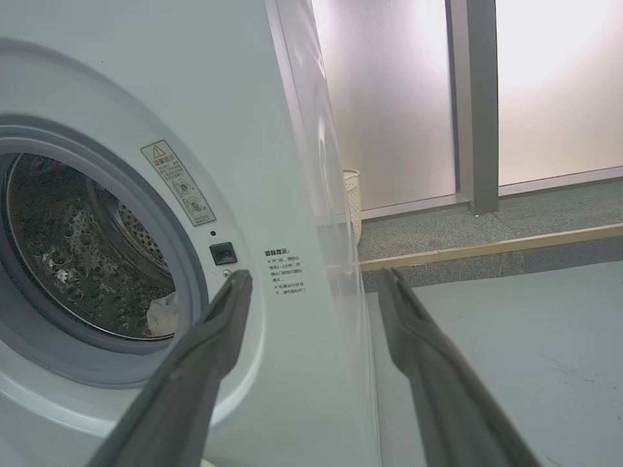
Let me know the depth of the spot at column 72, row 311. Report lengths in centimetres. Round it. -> About 49 centimetres from the camera.
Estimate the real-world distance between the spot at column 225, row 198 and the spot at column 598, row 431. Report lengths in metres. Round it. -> Straight line: 0.71 metres.
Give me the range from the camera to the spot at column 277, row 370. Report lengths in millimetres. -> Close to 343 millimetres.
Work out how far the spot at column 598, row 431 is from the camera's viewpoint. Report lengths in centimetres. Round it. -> 51 centimetres, roughly.
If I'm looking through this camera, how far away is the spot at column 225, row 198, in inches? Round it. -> 11 inches from the camera.
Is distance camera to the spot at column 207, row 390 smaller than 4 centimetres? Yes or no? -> no
